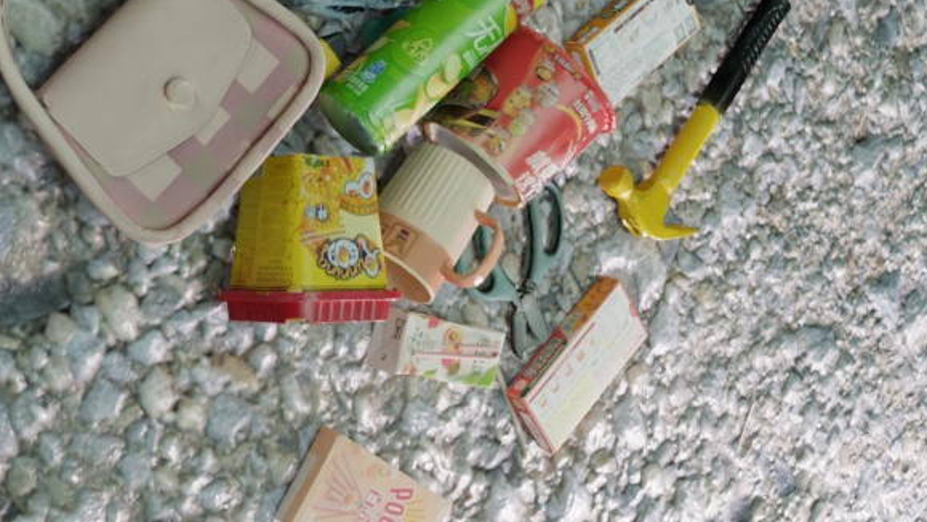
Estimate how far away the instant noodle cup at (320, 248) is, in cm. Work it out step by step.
Endpoints: (221, 295), (398, 295)
Actual size ≈ 13.4 cm
Apparent size = 398 - 221 = 177 px
Focal length ≈ 1470 px
Depth = focal length · actual size / apparent size = 1470 · 13.4 / 177 = 111.3 cm
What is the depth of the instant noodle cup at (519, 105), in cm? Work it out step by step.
Endpoints: (473, 164), (581, 62)
Actual size ≈ 12.4 cm
Apparent size = √((581 - 473)² + (164 - 62)²) = 149 px
Depth = focal length · actual size / apparent size = 1470 · 12.4 / 149 = 122.3 cm
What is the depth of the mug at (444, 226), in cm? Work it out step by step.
Endpoints: (426, 142), (426, 303)
Actual size ≈ 13.0 cm
Apparent size = 303 - 142 = 161 px
Depth = focal length · actual size / apparent size = 1470 · 13.0 / 161 = 118.7 cm
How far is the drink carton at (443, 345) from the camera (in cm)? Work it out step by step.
Endpoints: (370, 338), (500, 361)
Actual size ≈ 11.2 cm
Apparent size = √((500 - 370)² + (361 - 338)²) = 132 px
Depth = focal length · actual size / apparent size = 1470 · 11.2 / 132 = 124.7 cm
